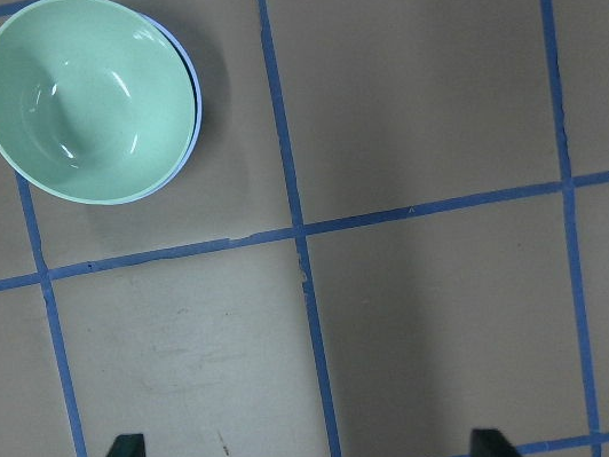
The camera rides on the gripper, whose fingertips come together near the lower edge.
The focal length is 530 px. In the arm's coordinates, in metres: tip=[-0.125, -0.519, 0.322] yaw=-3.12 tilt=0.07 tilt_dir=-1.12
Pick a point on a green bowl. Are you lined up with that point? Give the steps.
Green bowl: pixel (85, 89)
Where the gripper would land: (289, 295)
Error right in the image ~ -0.175 m
Error up in the image ~ 0.186 m
Image right, in the arm's axes = (cos(yaw), sin(yaw)) = (cos(-3.12), sin(-3.12)) = (-1.000, -0.022)
Image up, in the arm's axes = (-sin(yaw), cos(yaw)) = (0.022, -1.000)
Move = error right * image right + error up * image up = -0.175 * (-1.000, -0.022) + 0.186 * (0.022, -1.000) = (0.179, -0.182) m
Goal = tip + move = (-0.125, -0.519) + (0.179, -0.182) = (0.054, -0.701) m
Distance to move = sqrt(0.179**2 + (-0.182)**2) = 0.255 m
Lined up (within 0.02 m)? 0.255 >= 0.02, so no
